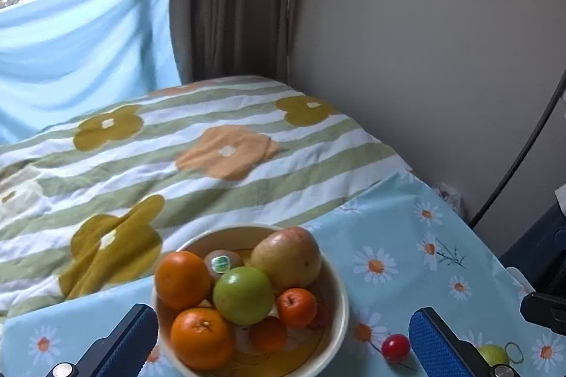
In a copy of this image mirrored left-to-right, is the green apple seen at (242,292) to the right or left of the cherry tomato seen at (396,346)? Right
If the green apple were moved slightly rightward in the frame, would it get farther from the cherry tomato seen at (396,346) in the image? No
